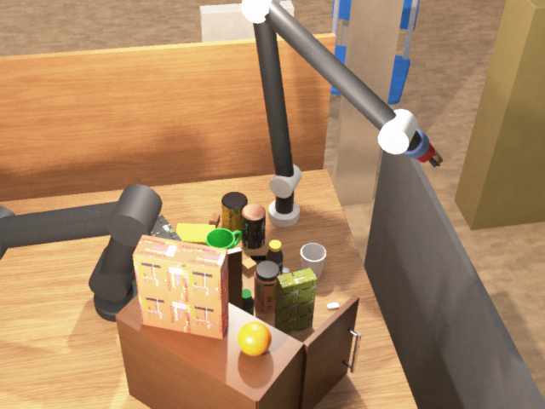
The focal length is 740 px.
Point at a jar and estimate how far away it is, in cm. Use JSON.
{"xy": [266, 286], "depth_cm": 185.4}
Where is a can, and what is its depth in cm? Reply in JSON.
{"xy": [232, 210], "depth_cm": 206.9}
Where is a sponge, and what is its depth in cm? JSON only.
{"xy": [194, 233], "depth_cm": 210.3}
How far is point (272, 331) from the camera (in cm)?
153.1
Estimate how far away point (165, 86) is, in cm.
214.8
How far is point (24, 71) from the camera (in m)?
2.03
